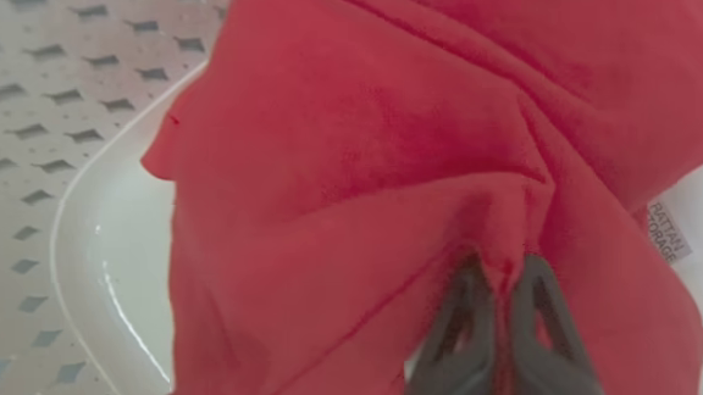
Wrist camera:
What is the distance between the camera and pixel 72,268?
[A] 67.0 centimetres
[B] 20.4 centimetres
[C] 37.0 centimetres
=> B
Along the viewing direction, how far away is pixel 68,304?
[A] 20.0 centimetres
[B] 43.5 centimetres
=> A
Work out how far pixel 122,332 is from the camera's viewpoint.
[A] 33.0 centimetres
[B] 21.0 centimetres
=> B
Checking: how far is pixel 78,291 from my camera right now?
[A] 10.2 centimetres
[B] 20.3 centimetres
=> B
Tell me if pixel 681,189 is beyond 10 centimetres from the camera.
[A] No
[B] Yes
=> B
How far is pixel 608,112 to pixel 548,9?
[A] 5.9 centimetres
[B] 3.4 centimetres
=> B
